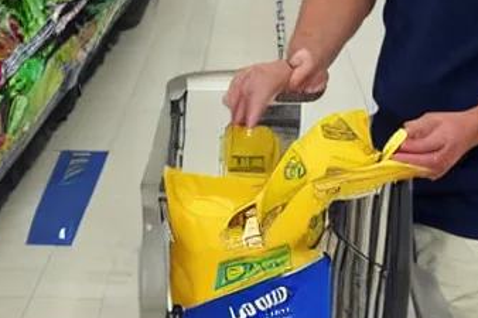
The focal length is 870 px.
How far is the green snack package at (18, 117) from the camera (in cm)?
360.4
